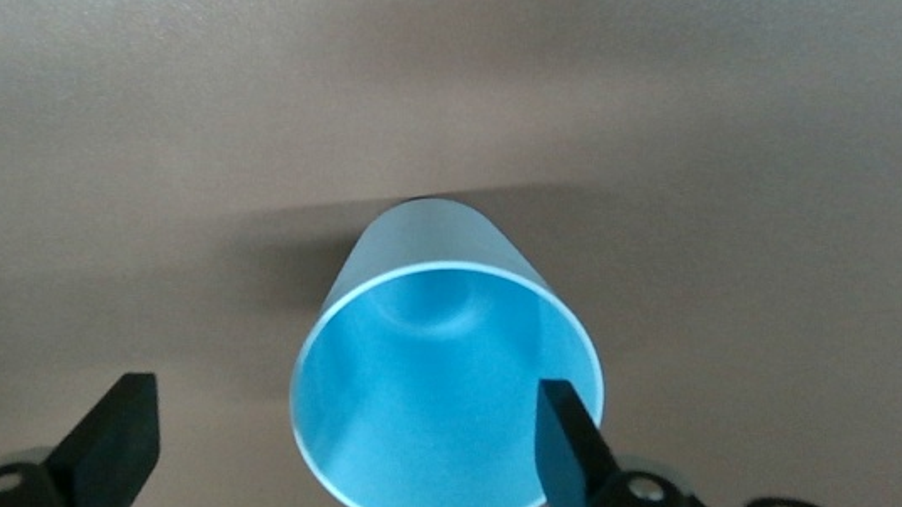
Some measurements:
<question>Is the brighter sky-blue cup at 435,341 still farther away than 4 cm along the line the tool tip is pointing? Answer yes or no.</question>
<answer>Yes</answer>
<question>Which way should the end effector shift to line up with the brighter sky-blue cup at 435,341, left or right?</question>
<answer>Going by the photo, right.</answer>
